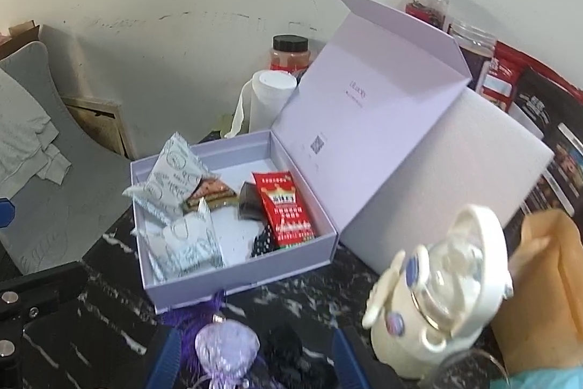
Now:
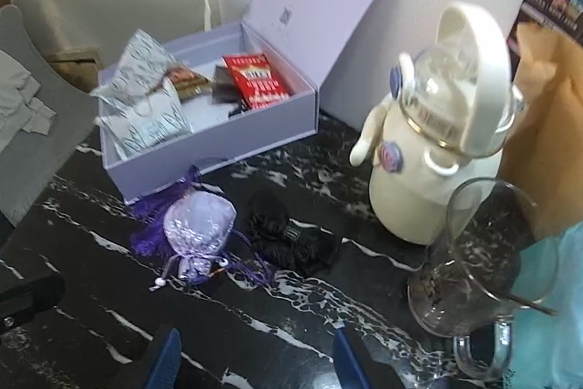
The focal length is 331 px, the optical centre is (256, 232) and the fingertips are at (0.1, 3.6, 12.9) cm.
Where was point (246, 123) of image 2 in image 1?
[273, 260]
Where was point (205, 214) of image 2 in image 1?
[235, 346]
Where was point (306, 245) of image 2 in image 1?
[316, 377]
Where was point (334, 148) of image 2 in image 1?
[344, 281]
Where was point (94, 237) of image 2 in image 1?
[125, 339]
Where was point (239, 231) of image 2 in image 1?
[259, 356]
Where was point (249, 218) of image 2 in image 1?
[270, 349]
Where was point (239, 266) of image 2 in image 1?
[257, 387]
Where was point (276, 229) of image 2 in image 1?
[291, 360]
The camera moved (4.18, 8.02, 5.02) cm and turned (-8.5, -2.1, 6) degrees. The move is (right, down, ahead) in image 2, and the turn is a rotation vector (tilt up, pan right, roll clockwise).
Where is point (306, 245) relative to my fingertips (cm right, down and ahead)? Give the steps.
In image 1: (316, 377)
Lens distortion: too large to triangulate
Depth by eye ≈ 28.9 cm
Right of the camera = (x − centre x) × depth ÷ focal length = (306 − 256) × 28.9 ÷ 331 = 4.4 cm
Down from the camera = (y − centre y) × depth ÷ focal length = (245 − 232) × 28.9 ÷ 331 = 1.1 cm
From the fingertips = (right, down, depth) − fingertips = (4.4, 1.1, 28.9) − (0.1, 3.6, 12.9) = (4.3, -2.5, 16.0) cm
Is that point where the fingertips would close? no
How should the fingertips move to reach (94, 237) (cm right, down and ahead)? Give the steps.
In image 1: (125, 339)
Lens distortion: too large to triangulate
Depth by eye ≈ 31.6 cm
Right of the camera ≈ -17.0 cm
Down from the camera ≈ 0.5 cm
From the fingertips = (right, down, depth) − fingertips = (-17.0, 0.5, 31.6) − (0.1, 3.6, 12.9) = (-17.1, -3.1, 18.7) cm
Is that point where the fingertips would close? no
